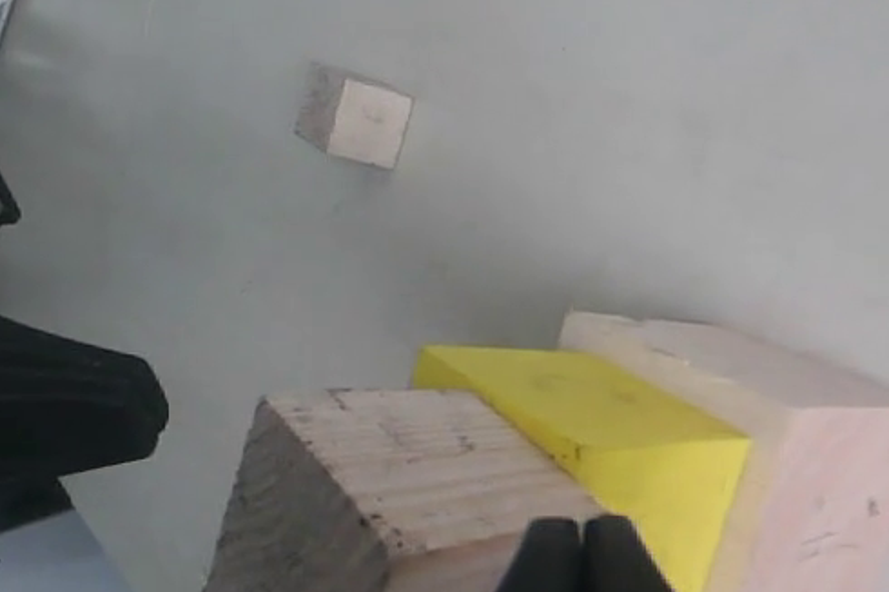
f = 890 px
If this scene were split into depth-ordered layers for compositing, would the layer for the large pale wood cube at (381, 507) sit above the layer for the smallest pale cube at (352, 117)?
Yes

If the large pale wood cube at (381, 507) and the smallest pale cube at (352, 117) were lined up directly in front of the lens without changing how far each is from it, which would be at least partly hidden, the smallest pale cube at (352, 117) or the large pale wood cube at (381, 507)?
The smallest pale cube

